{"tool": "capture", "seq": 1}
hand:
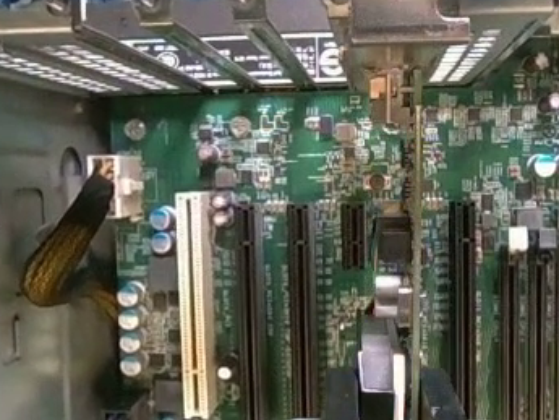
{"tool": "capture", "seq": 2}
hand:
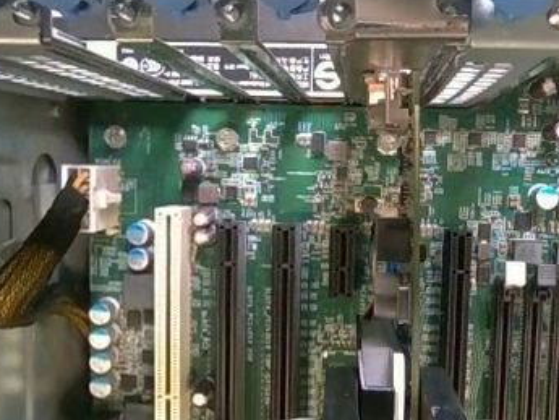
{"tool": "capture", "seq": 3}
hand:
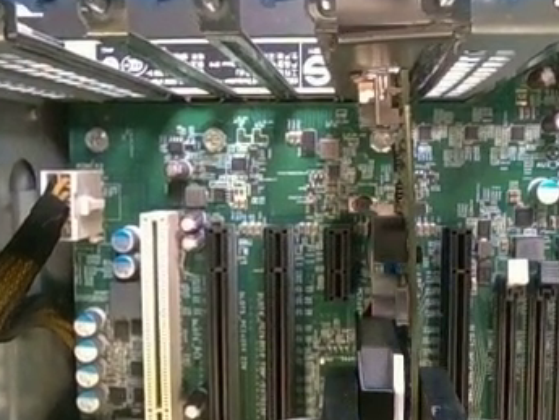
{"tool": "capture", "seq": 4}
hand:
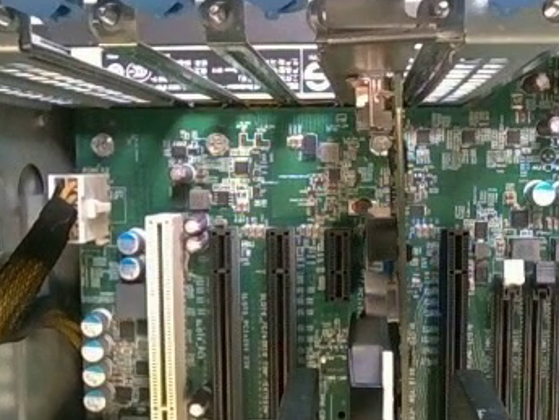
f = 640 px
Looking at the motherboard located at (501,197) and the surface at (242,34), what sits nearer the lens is the surface at (242,34).
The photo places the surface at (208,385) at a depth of 235 mm.
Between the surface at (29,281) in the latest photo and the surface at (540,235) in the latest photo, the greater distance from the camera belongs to the surface at (540,235) in the latest photo.
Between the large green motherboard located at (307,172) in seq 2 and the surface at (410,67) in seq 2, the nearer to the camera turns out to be the surface at (410,67) in seq 2.
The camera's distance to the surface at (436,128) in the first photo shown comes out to 238 mm.
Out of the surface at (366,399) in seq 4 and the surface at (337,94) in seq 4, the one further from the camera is the surface at (337,94) in seq 4.
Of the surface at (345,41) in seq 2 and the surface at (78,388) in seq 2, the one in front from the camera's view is the surface at (345,41) in seq 2.
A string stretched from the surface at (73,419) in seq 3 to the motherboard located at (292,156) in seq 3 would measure 131 mm.
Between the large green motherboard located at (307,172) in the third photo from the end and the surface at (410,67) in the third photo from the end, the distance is 97 mm.
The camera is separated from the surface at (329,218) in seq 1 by 246 mm.
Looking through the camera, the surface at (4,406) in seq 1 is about 199 mm away.
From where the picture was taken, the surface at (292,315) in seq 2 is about 233 mm away.
